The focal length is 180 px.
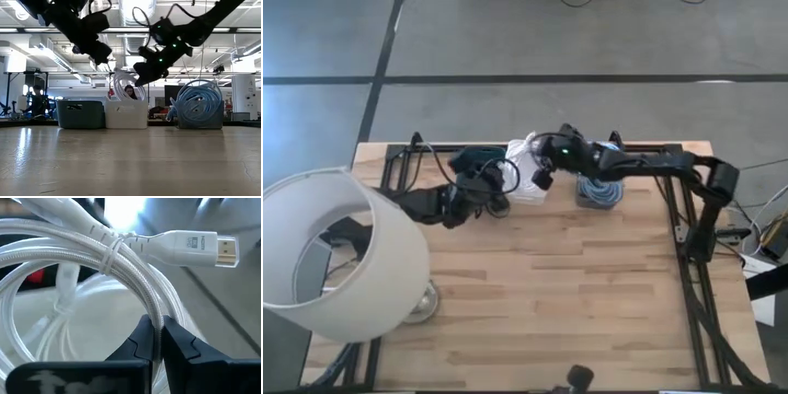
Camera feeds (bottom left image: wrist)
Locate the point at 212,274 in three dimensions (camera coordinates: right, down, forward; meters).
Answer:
(0.845, -0.227, 1.758)

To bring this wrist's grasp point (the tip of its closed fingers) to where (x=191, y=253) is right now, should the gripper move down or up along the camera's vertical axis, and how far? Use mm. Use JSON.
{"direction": "up", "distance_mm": 39}

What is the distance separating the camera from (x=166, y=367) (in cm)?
8.8

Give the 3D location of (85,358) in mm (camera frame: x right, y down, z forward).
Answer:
(-56, 78, 226)

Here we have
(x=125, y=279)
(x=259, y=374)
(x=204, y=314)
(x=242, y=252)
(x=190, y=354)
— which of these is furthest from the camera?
(x=242, y=252)

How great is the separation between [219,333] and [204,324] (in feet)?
0.445

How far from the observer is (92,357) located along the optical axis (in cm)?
22.8

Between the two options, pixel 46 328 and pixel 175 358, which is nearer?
pixel 175 358

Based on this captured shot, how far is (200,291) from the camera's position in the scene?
157.3 cm

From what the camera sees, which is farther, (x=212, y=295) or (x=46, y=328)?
(x=212, y=295)

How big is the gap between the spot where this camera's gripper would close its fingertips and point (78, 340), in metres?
0.161

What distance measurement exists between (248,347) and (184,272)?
2.725 ft

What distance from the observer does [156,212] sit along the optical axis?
2248 mm

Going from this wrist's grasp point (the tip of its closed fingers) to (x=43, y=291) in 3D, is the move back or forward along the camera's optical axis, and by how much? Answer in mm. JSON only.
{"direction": "forward", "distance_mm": 160}

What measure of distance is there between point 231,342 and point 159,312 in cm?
149.2

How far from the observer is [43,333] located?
230 mm

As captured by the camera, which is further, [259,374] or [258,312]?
[258,312]

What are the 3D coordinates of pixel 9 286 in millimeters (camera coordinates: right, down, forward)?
(-73, -6, 112)

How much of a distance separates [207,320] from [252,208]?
299.0 cm

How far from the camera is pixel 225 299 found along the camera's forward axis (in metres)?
1.573

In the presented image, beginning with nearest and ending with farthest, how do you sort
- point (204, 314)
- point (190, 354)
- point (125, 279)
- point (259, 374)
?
point (259, 374) → point (190, 354) → point (125, 279) → point (204, 314)

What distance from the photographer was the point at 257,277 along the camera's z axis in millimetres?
1883

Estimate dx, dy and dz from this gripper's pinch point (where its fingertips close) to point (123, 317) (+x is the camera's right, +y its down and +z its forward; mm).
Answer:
(-28, 13, 162)

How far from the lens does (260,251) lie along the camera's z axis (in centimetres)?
225.5

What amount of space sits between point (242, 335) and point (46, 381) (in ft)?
5.447

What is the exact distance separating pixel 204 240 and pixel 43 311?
230mm

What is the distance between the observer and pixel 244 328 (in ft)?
4.645
